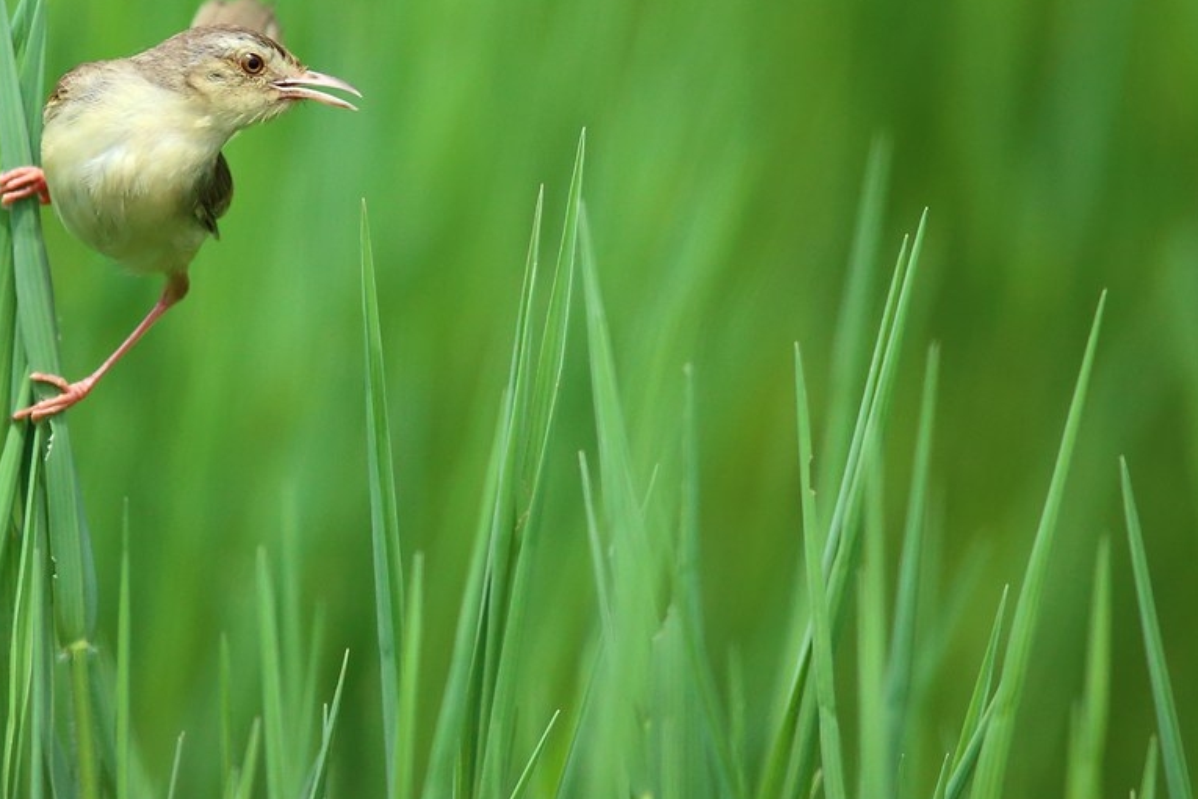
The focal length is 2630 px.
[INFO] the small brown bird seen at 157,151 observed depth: 34.6 cm.
